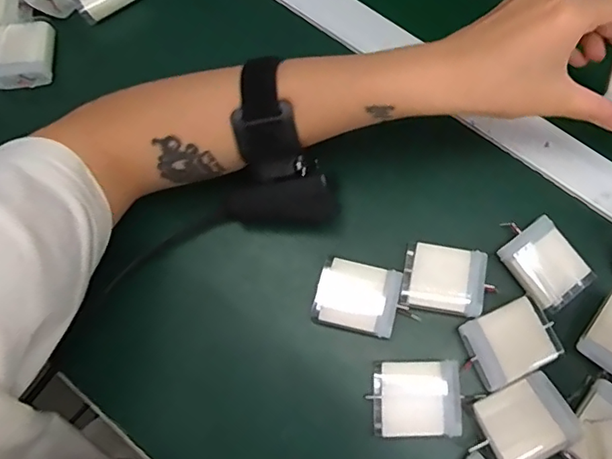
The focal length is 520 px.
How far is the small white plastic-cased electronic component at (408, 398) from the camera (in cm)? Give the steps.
Edges: (365, 396), (462, 396)
Real size ≈ 5.7 cm
Size in the image = 462 − 365 = 97 px
Depth = focal length × real size / size in the image = 520 × 5.7 / 97 = 30.6 cm
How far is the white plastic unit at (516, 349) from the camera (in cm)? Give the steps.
Edges: (474, 361), (549, 323)
Real size ≈ 5.2 cm
Size in the image = √((549 − 474)² + (361 − 323)²) = 84 px
Depth = focal length × real size / size in the image = 520 × 5.2 / 84 = 32.2 cm
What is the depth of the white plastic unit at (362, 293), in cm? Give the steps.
Edges: (316, 287), (397, 305)
Real size ≈ 5.3 cm
Size in the image = √((397 − 316)² + (305 − 287)²) = 83 px
Depth = focal length × real size / size in the image = 520 × 5.3 / 83 = 33.2 cm
